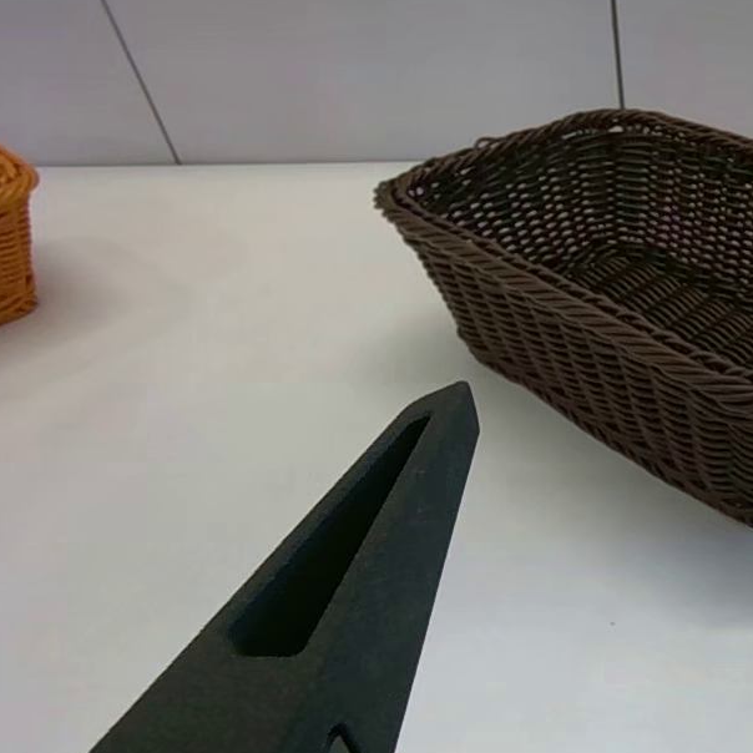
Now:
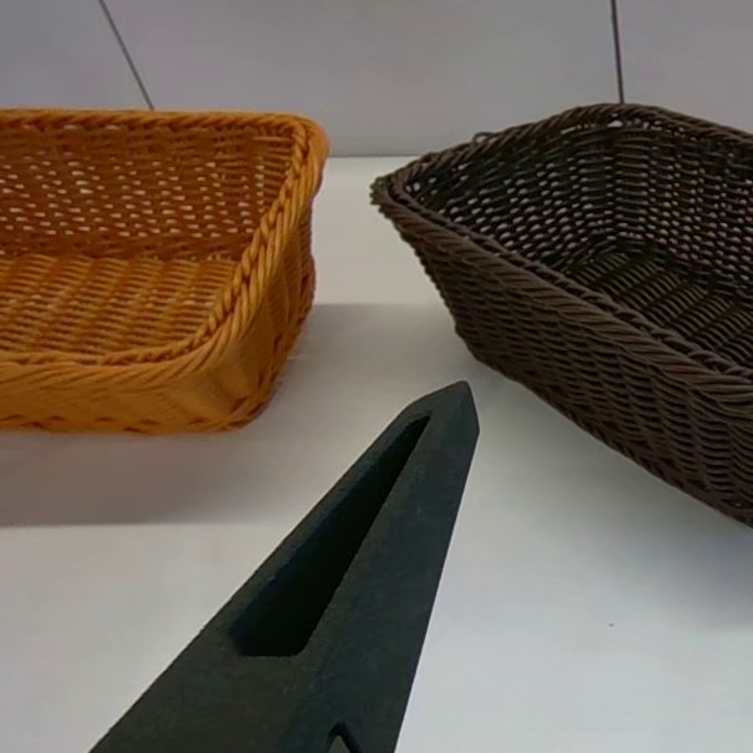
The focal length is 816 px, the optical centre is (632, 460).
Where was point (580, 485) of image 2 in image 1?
[581, 486]
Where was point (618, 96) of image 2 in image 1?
[619, 101]
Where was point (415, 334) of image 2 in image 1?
[418, 336]
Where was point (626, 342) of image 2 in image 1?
[627, 343]
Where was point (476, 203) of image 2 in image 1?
[478, 207]
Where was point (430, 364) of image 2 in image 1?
[432, 365]
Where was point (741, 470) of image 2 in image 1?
[740, 470]
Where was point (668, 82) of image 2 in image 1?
[668, 88]
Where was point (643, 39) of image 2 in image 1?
[643, 44]
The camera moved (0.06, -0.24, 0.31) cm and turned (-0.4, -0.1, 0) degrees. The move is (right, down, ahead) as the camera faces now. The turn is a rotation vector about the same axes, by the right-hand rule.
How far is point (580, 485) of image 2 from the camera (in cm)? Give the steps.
In image 1: (581, 486)
Lens distortion: small
With the camera's turn undone = (581, 486) rotated by (0.4, 0.1, 0) degrees = (582, 480)
Shift in y = 480 - 485 = -5 px, too small to triangulate
Depth by eye ≈ 41.1 cm
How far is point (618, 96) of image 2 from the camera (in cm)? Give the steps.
In image 1: (619, 101)
Lens distortion: too large to triangulate
Depth by eye ≈ 69.7 cm
